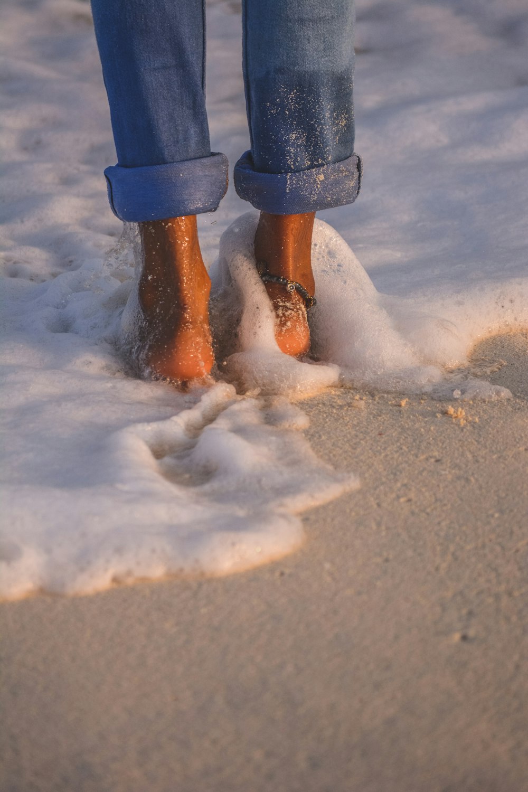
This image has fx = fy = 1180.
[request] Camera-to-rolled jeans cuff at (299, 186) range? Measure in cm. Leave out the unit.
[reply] 130
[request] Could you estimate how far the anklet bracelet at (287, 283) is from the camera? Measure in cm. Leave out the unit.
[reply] 136
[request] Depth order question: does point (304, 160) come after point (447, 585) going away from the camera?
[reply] Yep.
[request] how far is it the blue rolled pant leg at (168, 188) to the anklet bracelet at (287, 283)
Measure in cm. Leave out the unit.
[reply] 20
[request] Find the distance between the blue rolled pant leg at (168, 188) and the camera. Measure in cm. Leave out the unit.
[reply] 124
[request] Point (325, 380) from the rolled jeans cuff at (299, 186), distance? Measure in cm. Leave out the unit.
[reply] 22
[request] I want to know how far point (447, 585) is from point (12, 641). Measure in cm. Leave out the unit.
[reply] 36
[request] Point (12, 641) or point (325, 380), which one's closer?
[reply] point (12, 641)
